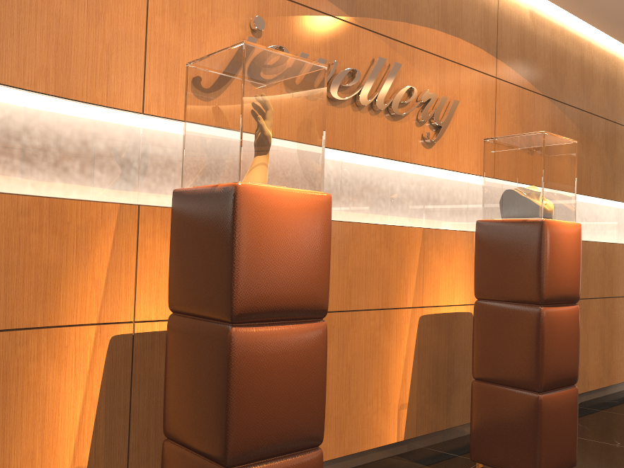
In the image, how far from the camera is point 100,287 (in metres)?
2.64

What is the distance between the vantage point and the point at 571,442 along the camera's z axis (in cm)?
369

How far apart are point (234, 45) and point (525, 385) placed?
98.7 inches

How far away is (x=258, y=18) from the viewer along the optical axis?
10.3 feet

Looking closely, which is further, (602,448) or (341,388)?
(602,448)

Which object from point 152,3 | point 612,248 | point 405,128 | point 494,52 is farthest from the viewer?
point 612,248

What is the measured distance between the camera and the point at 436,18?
4.16 meters

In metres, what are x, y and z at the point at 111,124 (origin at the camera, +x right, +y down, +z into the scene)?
(-0.86, -0.47, 2.68)

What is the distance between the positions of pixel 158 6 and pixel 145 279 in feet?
4.03

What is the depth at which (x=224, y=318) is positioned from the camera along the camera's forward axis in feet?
7.12

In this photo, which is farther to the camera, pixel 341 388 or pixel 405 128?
pixel 405 128

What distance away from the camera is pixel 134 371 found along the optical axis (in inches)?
108

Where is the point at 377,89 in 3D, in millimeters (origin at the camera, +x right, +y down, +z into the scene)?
(392, -870, 3781)

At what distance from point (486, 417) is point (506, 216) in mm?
1198

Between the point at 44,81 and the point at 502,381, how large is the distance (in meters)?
2.87

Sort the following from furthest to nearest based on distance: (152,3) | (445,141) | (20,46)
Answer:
(445,141), (152,3), (20,46)

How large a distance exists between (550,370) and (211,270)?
2240 mm

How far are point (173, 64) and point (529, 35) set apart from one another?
3232mm

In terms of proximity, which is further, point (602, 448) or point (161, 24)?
point (602, 448)

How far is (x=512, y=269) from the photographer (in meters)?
3.64

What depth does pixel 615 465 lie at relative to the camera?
392 cm

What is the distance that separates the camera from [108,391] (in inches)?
105

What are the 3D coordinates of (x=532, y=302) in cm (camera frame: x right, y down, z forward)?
(125, 39, 356)
